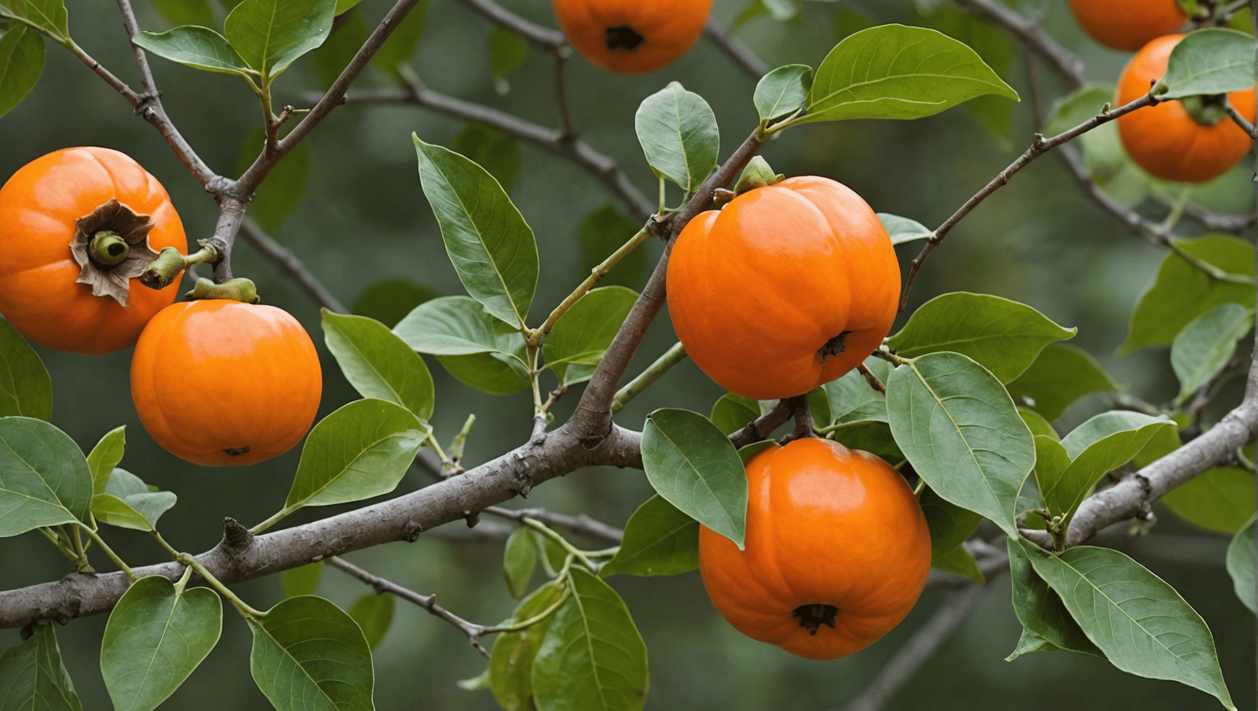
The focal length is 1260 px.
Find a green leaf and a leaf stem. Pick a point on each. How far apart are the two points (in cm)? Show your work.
Green leaf: pixel (898, 76), depth ≈ 37.8 cm
Leaf stem: pixel (586, 286), depth ≈ 40.9 cm
Difference in the image plane ≈ 11.3 cm
Depth difference = 40.9 - 37.8 = 3.1 cm
Total distance = √(difference in the image plane² + depth difference²) = √(11.3² + 3.1²) = 11.7 cm
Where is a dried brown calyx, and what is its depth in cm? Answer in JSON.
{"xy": [112, 249], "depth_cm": 40.0}
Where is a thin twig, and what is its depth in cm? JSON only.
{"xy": [1008, 174], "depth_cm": 39.1}
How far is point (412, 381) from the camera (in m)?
0.488
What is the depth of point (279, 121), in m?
0.422
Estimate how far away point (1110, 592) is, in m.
0.388
